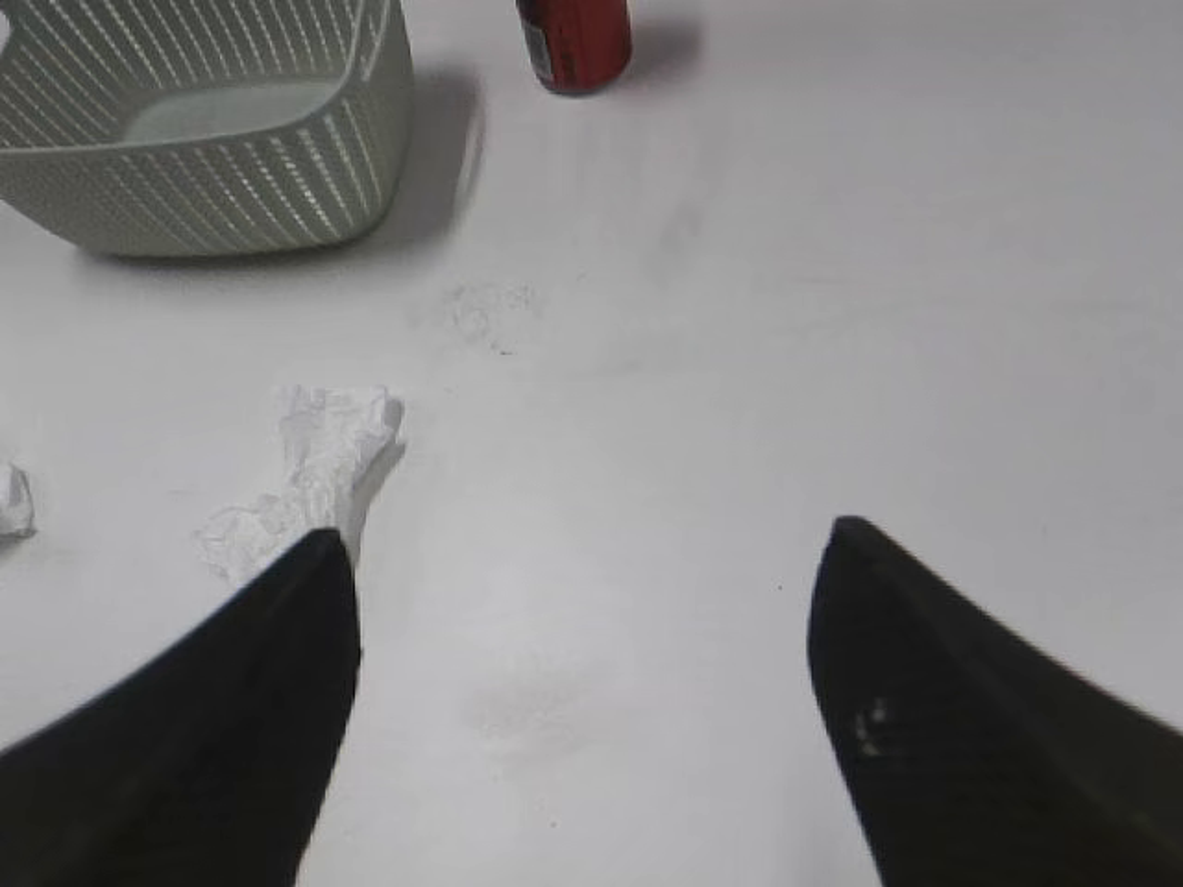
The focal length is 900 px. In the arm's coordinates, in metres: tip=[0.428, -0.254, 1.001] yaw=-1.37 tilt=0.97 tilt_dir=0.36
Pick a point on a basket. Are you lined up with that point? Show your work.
Basket: at (289, 143)
Going straight down, the gripper lands at: (714, 798)
Error right in the picture: about -0.148 m
Error up in the picture: about 0.245 m
Picture right, in the arm's axes = (cos(yaw), sin(yaw)) = (cos(-1.37), sin(-1.37)) = (0.199, -0.980)
Picture up, in the arm's axes = (-sin(yaw), cos(yaw)) = (0.980, 0.199)
Move = error right * picture right + error up * picture up = -0.148 * (0.199, -0.980) + 0.245 * (0.980, 0.199) = (0.211, 0.194) m
Goal = tip + move = (0.428, -0.254) + (0.211, 0.194) = (0.639, -0.060) m
Length of the move = sqrt(0.211^2 + 0.194^2) = 0.287 m
Lined up (within 0.02 m)? 0.287 >= 0.02, so no
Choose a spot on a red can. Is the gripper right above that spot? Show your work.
Red can: at (577, 37)
Going straight down, the gripper lands at: (714, 798)
Error right in the picture: about -0.037 m
Error up in the picture: about 0.346 m
Picture right, in the arm's axes = (cos(yaw), sin(yaw)) = (cos(-1.37), sin(-1.37)) = (0.199, -0.980)
Picture up, in the arm's axes = (-sin(yaw), cos(yaw)) = (0.980, 0.199)
Move = error right * picture right + error up * picture up = -0.037 * (0.199, -0.980) + 0.346 * (0.980, 0.199) = (0.332, 0.105) m
Goal = tip + move = (0.428, -0.254) + (0.332, 0.105) = (0.760, -0.149) m
Length of the move = sqrt(0.332^2 + 0.105^2) = 0.348 m
Lined up (within 0.02 m)? 0.348 >= 0.02, so no
